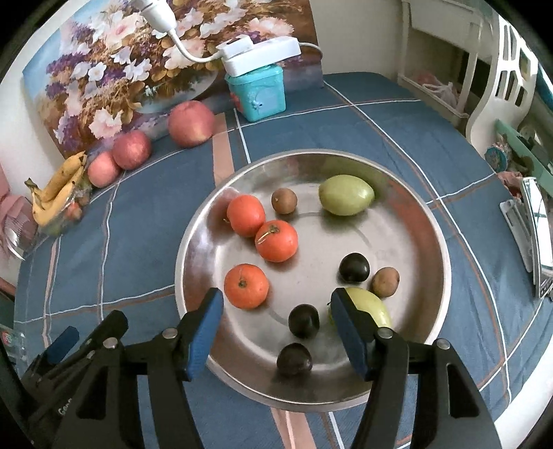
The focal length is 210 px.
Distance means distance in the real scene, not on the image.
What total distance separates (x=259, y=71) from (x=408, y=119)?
248 mm

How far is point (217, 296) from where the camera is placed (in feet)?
0.344

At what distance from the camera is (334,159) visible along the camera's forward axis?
7.81 inches

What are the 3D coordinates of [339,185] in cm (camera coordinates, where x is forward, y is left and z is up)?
(17.6, -5.6, 4.5)

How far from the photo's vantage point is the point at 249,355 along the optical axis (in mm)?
147

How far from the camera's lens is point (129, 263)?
0.211 m

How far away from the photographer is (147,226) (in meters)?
0.230

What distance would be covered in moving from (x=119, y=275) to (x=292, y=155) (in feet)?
0.807

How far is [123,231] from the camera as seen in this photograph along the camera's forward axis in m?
0.236

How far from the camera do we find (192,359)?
0.064m

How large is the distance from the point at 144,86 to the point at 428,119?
50.8 cm

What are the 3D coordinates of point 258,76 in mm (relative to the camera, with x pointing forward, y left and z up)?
(233, 24, 225)

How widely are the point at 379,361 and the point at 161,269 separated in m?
0.212

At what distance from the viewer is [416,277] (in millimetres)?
151

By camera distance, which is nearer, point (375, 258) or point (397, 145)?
point (375, 258)

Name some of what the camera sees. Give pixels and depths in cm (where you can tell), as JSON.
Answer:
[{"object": "white chair", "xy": [498, 86]}, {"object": "steel bowl", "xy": [321, 249], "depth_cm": 18.7}]

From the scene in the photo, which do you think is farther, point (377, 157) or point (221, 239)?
point (377, 157)

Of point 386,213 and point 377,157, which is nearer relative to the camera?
point 386,213
